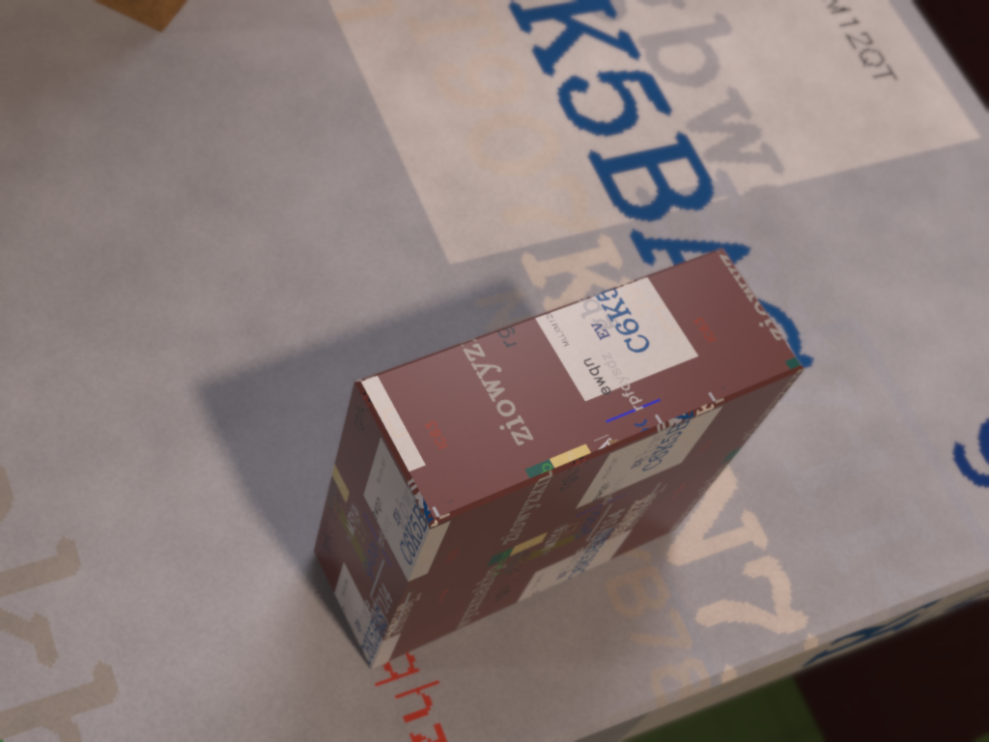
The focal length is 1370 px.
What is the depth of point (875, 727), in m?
1.082
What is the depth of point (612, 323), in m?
0.243
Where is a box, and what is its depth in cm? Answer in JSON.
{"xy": [542, 449], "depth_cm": 22.7}
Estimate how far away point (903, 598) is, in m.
0.314
